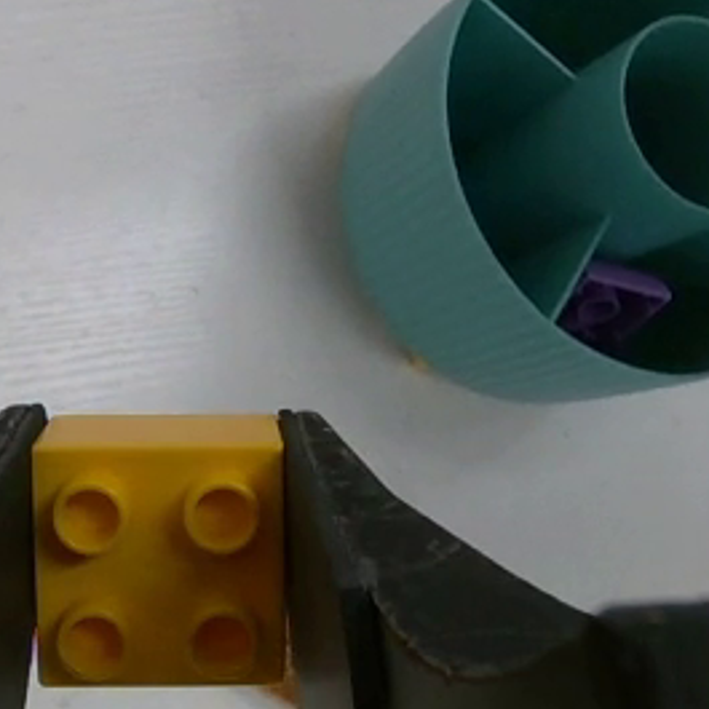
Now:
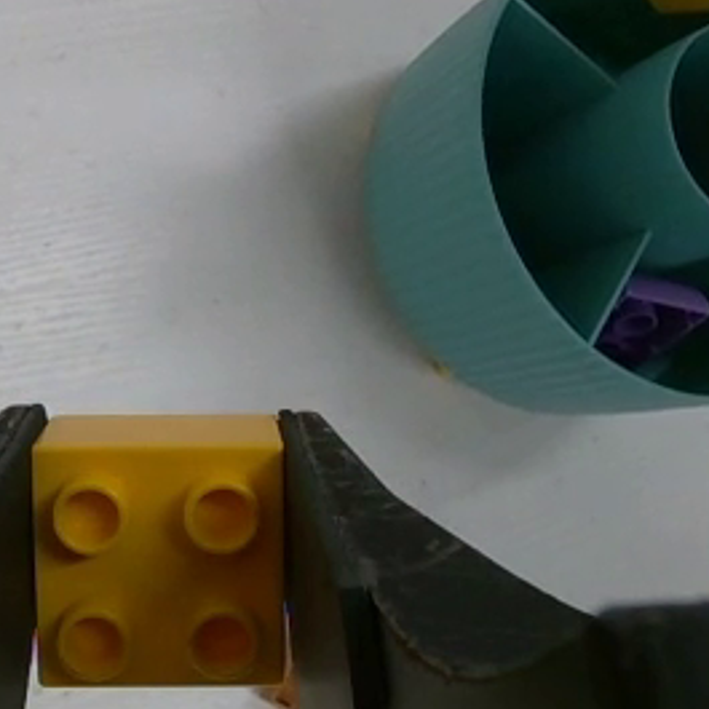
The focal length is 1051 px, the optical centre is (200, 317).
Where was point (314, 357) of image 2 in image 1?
[291, 347]
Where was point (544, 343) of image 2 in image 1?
[508, 322]
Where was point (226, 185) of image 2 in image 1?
[205, 182]
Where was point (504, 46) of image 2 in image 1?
[468, 44]
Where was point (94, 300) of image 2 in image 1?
[78, 289]
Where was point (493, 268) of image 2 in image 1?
[459, 249]
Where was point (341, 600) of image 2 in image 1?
on the gripper
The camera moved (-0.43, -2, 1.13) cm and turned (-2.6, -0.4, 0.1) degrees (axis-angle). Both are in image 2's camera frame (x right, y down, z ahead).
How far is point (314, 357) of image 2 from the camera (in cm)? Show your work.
In image 1: (291, 347)
Lens distortion: small
With the camera's turn undone = (291, 347) rotated by (2.6, 0.4, -0.1) degrees = (298, 299)
Shift in y = 299 - 357 = -58 px
Pixels from centre = 299 - 317 = -18 px
Depth = (focal length * move down - pixels from centre * move ahead) / shift = (1051 * (-2) - (-18) * 1.13) / (-58) = (-2102 - (-20.34)) / (-58) = -2081.66 / (-58) = 35.9 cm
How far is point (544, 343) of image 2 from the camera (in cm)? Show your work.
In image 1: (508, 322)
Lens distortion: small
With the camera's turn undone = (508, 322) rotated by (2.6, 0.4, -0.1) degrees = (516, 274)
Shift in y = 274 - 343 = -69 px
Pixels from centre = 274 - 317 = -43 px
Depth = (focal length * move down - pixels from centre * move ahead) / shift = (1051 * (-2) - (-43) * 1.13) / (-69) = (-2102 - (-48.59)) / (-69) = -2053.41 / (-69) = 29.8 cm
